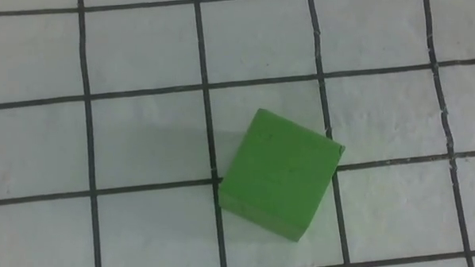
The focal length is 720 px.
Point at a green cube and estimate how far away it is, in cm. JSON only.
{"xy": [283, 168], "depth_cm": 25.4}
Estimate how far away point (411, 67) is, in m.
0.30
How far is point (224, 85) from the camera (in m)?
0.30
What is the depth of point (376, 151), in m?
0.29
